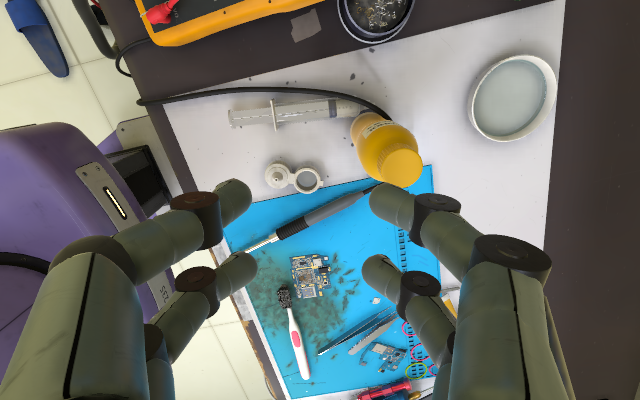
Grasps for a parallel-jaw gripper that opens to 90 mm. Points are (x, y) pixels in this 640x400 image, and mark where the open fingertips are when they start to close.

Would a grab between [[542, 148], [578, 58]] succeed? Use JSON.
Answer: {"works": false, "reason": "misses"}

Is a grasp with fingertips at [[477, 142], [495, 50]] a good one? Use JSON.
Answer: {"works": true}

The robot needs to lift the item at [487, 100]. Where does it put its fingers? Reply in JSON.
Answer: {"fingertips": [[489, 142], [520, 51]]}

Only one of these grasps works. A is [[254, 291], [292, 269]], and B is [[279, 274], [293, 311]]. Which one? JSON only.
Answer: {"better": "B", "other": "misses"}

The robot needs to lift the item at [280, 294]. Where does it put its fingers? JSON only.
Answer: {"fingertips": [[272, 295], [299, 292]]}

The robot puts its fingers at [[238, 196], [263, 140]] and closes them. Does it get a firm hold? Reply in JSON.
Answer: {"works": false, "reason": "misses"}

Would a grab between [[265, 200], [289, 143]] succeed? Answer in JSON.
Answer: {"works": true}

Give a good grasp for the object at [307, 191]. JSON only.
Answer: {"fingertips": [[290, 196], [298, 154]]}

